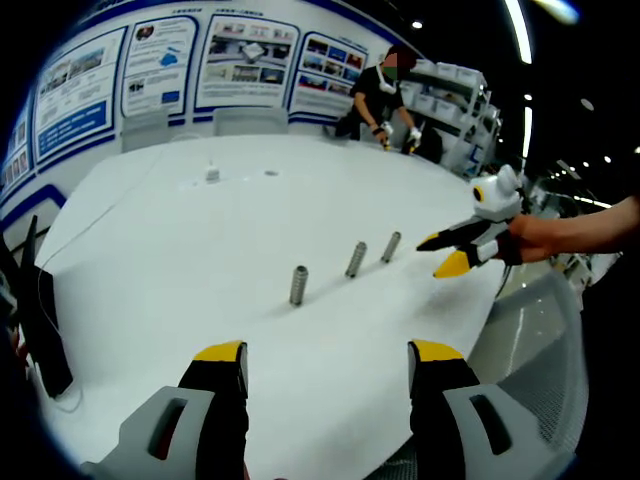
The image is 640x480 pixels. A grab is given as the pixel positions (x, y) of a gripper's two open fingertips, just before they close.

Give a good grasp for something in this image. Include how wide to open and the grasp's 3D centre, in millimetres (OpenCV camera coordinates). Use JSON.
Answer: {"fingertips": [[346, 255], [366, 267]], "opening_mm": 34, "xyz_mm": [45, 22, 291]}

